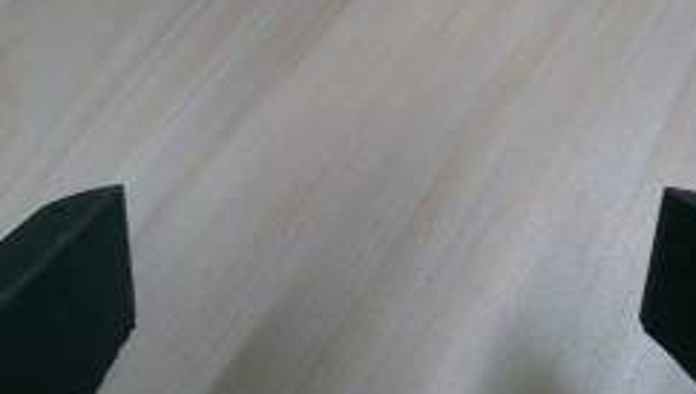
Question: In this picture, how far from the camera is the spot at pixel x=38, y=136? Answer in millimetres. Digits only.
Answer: 141

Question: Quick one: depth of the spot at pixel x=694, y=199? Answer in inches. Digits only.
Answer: 3.4

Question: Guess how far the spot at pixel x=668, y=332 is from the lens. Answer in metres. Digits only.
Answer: 0.092

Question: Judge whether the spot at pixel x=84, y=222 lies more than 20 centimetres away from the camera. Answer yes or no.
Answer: No.

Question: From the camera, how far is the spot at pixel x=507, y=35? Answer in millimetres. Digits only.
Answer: 158

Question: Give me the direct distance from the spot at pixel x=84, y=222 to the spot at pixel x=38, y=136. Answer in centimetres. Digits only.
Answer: 7.6

